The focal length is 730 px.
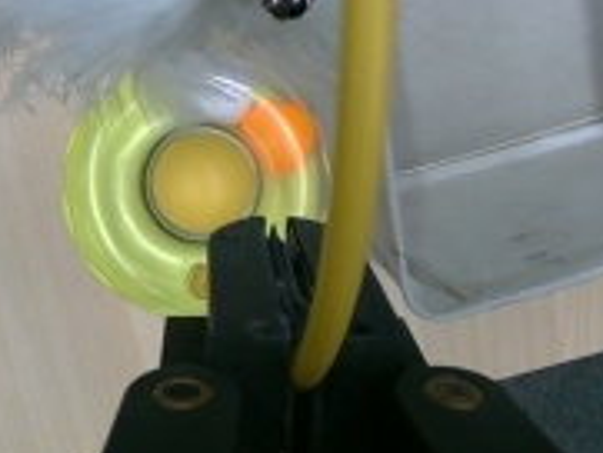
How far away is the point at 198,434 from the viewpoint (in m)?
0.07

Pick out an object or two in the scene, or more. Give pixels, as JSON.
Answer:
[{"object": "curved yellow stem", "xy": [354, 98]}]

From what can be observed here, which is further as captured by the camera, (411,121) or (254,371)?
(411,121)

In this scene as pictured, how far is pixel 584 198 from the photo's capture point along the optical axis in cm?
38.9

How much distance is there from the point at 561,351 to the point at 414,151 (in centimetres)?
18.8

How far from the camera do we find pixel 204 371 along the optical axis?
7.8 centimetres

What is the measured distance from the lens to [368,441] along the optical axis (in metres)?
0.08

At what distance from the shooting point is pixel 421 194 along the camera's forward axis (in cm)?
46.3

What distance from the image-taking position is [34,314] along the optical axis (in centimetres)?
44.5

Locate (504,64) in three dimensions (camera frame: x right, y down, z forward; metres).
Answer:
(0.129, -0.104, 0.485)

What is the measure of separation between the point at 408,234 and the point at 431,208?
4.0 cm

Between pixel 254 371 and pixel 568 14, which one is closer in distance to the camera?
pixel 254 371

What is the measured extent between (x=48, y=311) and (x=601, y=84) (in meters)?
0.39

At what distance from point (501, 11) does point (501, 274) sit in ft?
0.74

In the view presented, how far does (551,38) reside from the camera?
489 millimetres

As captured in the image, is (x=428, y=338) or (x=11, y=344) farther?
(x=428, y=338)

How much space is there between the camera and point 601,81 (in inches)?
19.81

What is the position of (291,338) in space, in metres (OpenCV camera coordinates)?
(-0.001, 0.013, 0.086)
